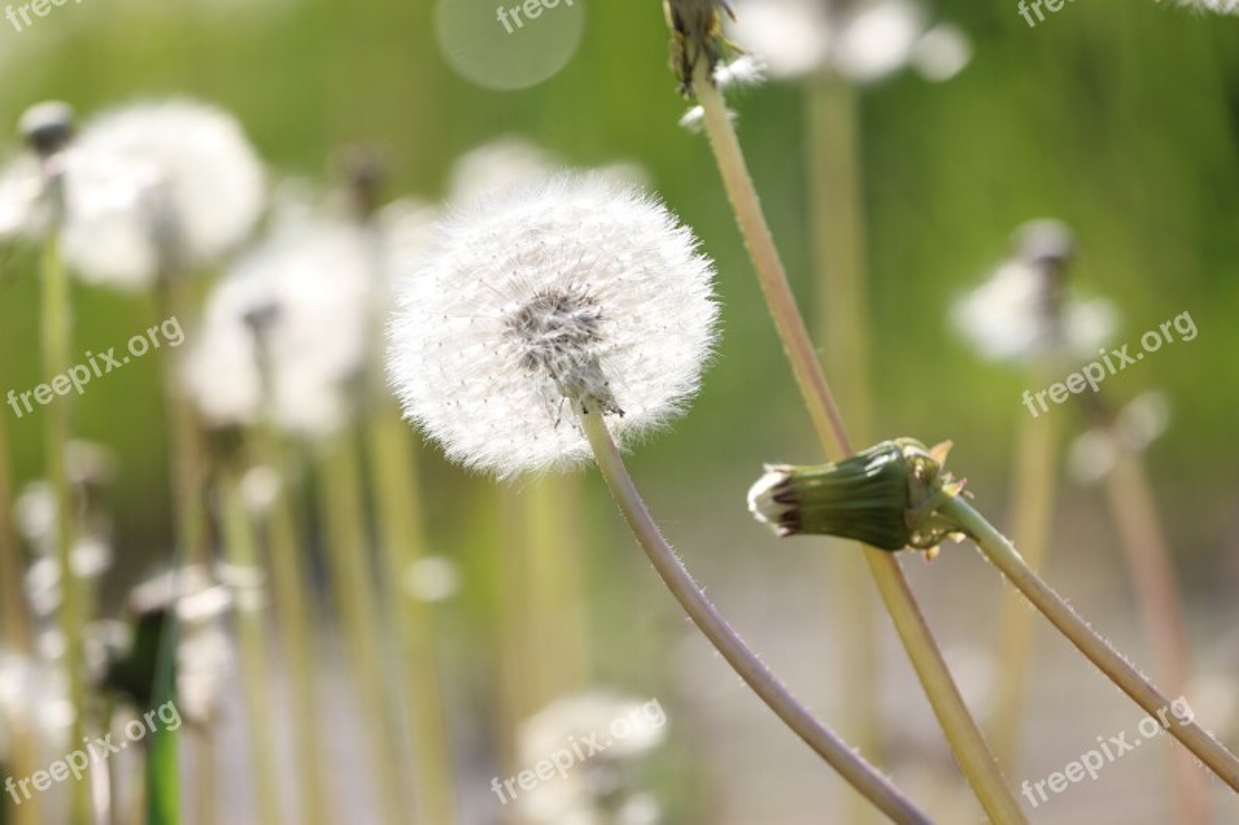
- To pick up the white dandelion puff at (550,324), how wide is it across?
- ~47 mm.
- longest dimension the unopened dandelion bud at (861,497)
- ~26 mm.
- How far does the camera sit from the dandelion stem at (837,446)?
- ~303 mm.
